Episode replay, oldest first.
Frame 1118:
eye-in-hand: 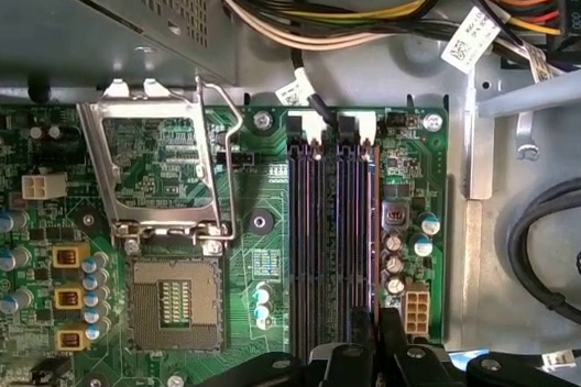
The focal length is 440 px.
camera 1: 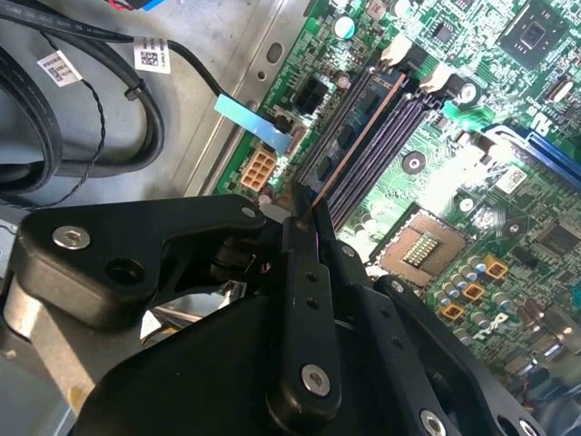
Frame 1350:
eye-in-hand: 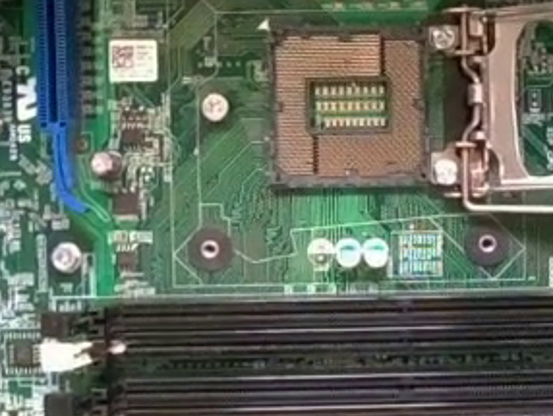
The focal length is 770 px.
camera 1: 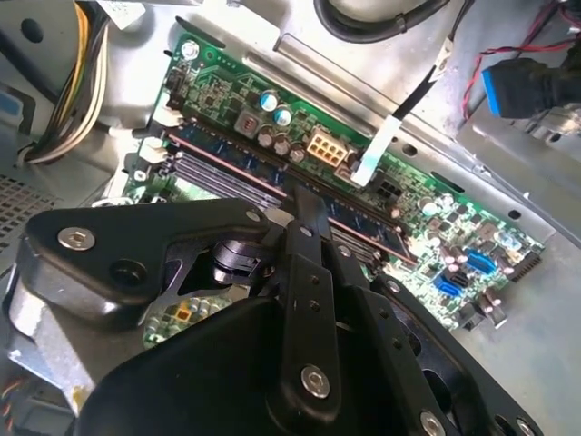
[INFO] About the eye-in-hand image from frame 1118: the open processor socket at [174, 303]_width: 0.039 m
